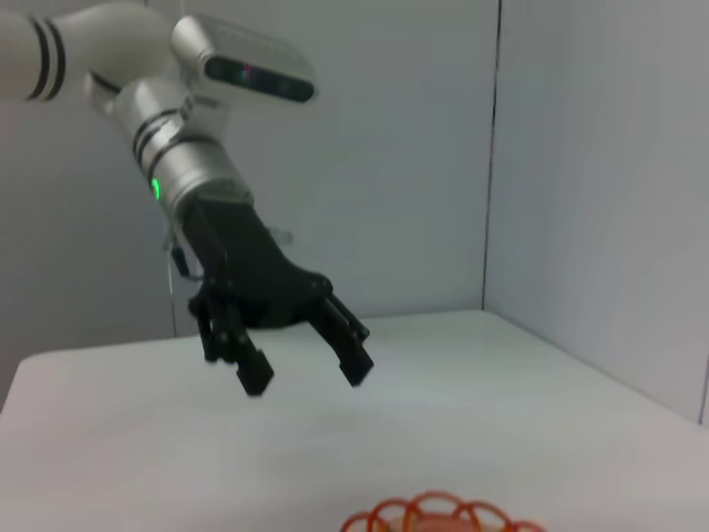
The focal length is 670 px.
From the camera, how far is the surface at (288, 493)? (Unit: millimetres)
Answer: 476
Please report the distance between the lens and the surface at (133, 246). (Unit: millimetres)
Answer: 903
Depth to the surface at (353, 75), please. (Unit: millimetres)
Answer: 827
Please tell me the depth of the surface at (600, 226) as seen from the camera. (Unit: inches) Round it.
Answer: 28
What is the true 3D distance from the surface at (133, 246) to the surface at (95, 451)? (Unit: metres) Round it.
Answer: 0.41
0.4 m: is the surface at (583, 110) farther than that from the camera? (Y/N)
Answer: Y
